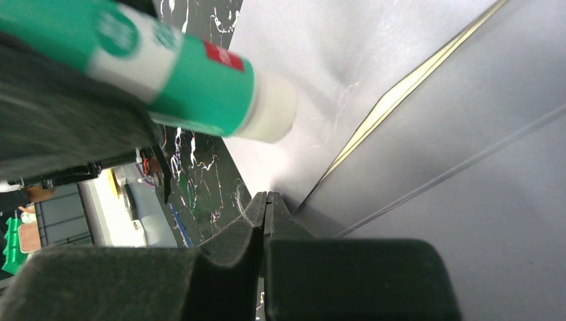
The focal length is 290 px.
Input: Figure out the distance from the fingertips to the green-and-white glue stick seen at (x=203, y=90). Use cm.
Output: 10.1 cm.
